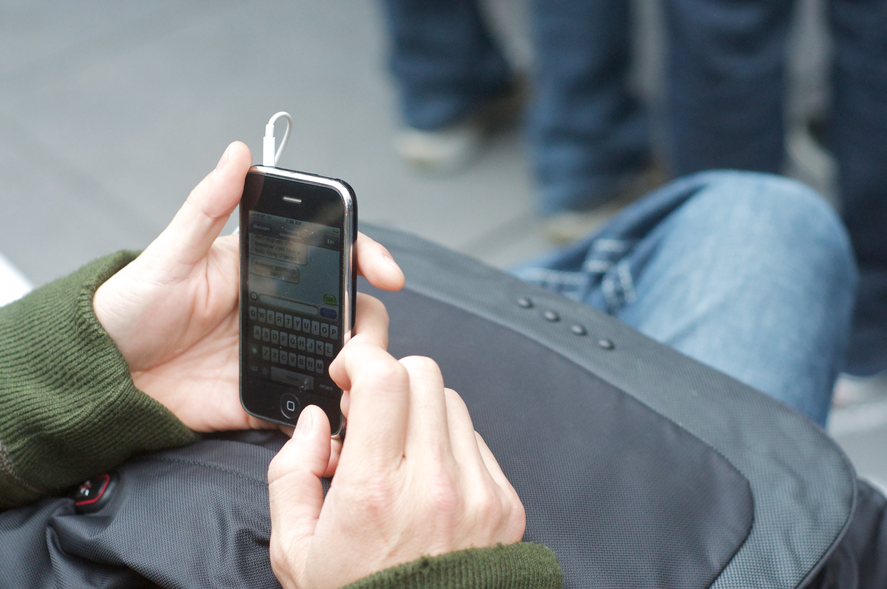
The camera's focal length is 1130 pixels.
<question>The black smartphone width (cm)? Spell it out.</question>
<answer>five centimetres</answer>
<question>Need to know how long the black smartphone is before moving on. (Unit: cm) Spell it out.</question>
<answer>eleven centimetres</answer>
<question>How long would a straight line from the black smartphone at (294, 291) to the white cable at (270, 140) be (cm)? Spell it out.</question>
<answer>seven centimetres</answer>
